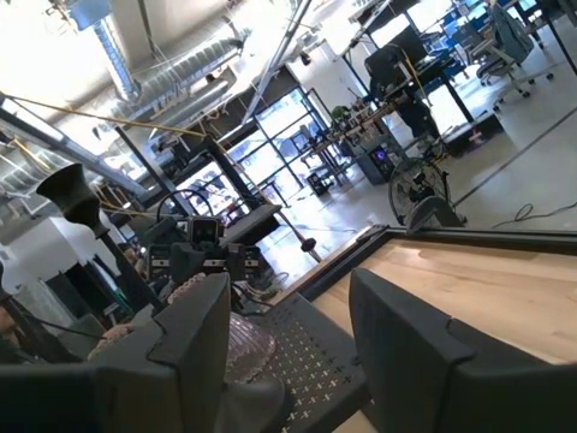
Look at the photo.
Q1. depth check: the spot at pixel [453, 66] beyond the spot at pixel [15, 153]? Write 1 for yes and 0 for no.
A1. 1

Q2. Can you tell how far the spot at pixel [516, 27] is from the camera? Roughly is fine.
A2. 4.8 m

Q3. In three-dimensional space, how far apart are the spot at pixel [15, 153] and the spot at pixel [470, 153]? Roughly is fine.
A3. 4.9 m

